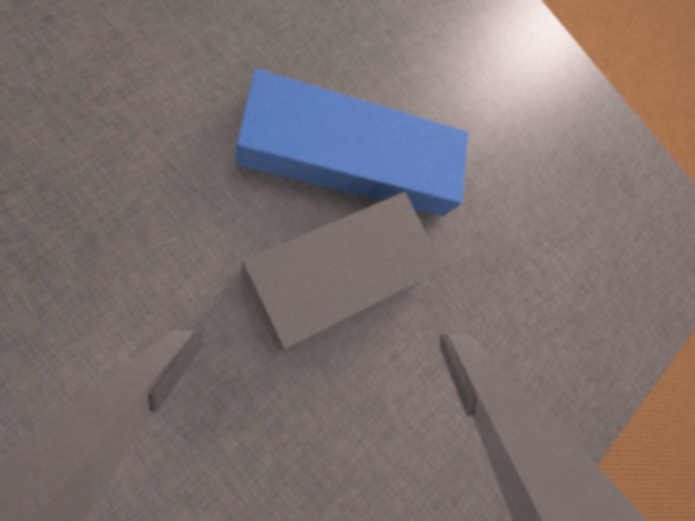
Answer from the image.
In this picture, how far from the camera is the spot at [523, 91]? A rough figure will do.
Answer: 40 centimeters.
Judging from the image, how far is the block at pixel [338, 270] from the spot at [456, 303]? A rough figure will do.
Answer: 10 centimeters.
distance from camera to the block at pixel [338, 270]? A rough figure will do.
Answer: 28 centimeters.
